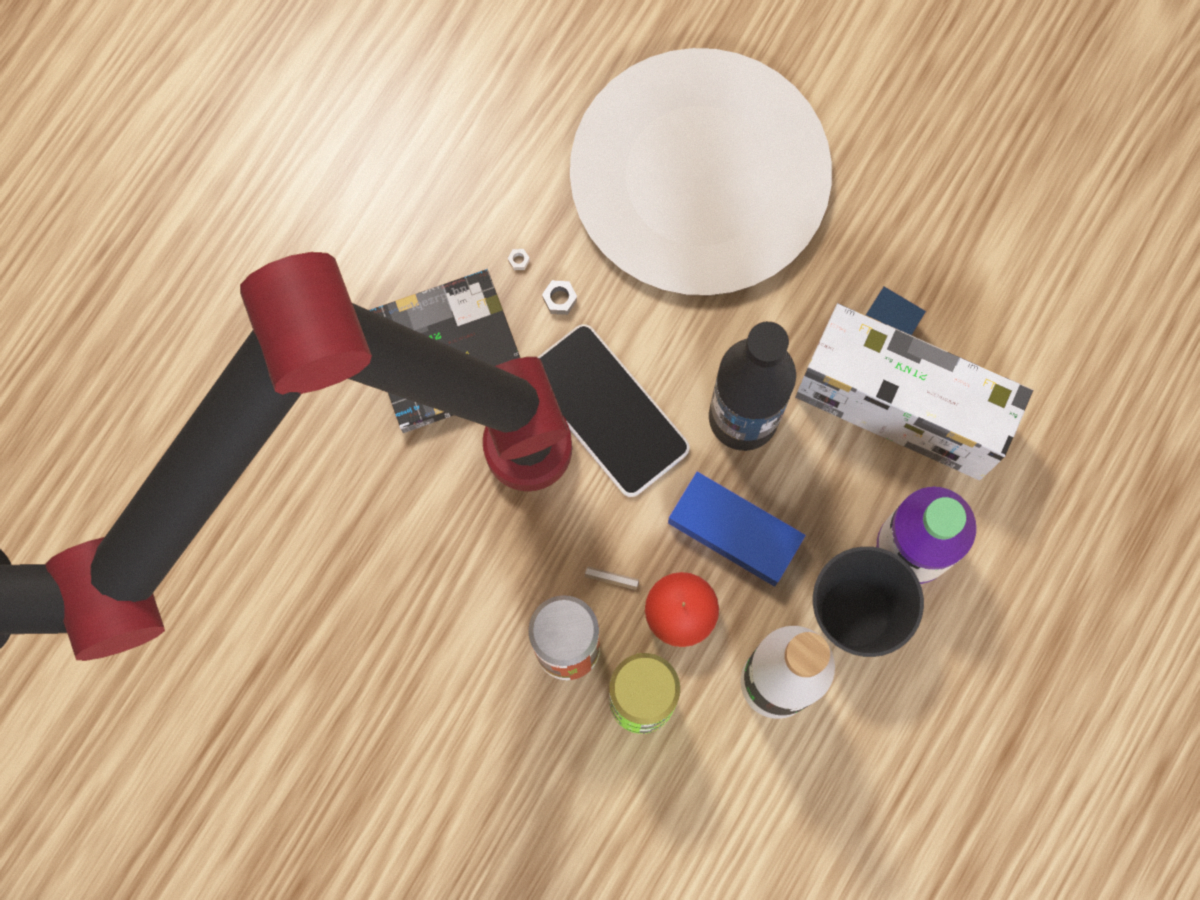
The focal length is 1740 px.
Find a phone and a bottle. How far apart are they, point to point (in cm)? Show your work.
Phone: at (611, 412), depth ≈ 146.5 cm
Bottle: at (752, 388), depth ≈ 130.6 cm
Difference across the image ≈ 10.6 cm
Depth difference = 146.5 − 130.6 = 15.9 cm
Total distance = √(difference across the image² + depth difference²) = √(10.6² + 15.9²) = 19.1 cm
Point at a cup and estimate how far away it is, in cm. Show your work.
Pixel: (868, 601)
Edges: (813, 601), (923, 601)
Size in the image = 923 − 813 = 110 px
True size ≈ 9.1 cm
Depth = focal length × true size ÷ size in the image = 1740 × 9.1 ÷ 110 = 143.9 cm
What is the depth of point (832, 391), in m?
1.410
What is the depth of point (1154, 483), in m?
1.458
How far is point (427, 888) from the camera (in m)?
1.391
